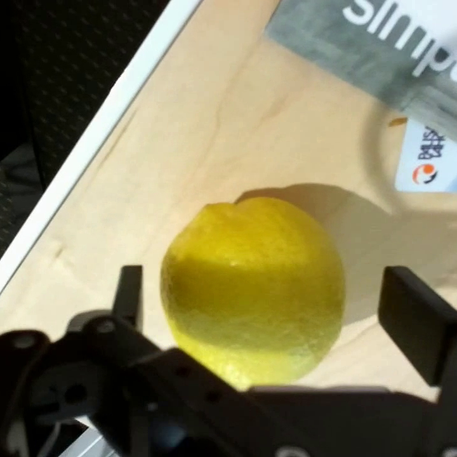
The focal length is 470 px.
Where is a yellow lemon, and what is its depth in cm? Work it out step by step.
Location: (252, 275)
Endpoints: (163, 303), (344, 281)
Apparent size = √((344 - 163)² + (303 - 281)²) = 182 px
Real size ≈ 6.4 cm
Distance from the camera = focal length · real size / apparent size = 470 · 6.4 / 182 = 16.5 cm
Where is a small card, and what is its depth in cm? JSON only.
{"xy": [442, 167], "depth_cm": 18.1}
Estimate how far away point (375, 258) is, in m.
0.204
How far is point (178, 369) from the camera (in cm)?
9.3
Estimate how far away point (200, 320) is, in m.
0.158
